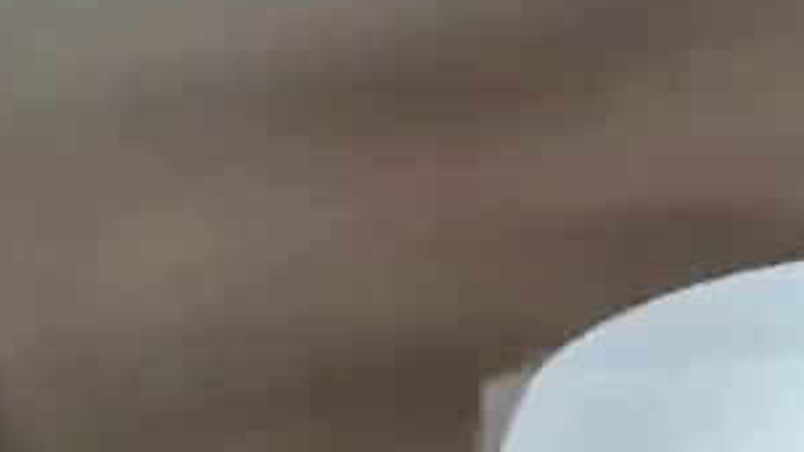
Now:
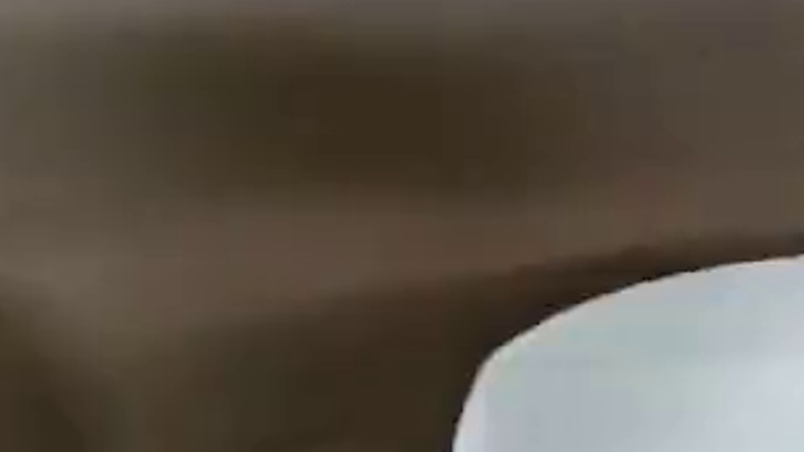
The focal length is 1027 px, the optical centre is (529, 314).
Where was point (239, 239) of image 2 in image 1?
[11, 132]
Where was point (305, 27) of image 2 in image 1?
out of view
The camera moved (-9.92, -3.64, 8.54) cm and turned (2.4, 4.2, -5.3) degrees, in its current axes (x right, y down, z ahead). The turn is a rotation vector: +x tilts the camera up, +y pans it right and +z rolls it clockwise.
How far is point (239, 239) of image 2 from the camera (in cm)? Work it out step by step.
Same point in image 1: (11, 132)
Lens distortion: small
Without the rotation = (11, 132) rotated by (-2.4, -4.2, 5.3) degrees = (-65, 118)
Parallax in x = -65 - 239 = -304 px
Pixels from centre = -65 - 529 = -594 px
Depth = (focal length · move right - pixels from centre · move ahead) / parallax = (1027 · (-9.92) - (-594) · 8.54) / (-304) = (-10187.84 - (-5072.76)) / (-304) = -5115.08 / (-304) = 16.8 cm
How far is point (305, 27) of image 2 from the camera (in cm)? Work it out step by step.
Same point in image 1: out of view, so can't triangulate
Depth by eye ≈ 15.8 cm
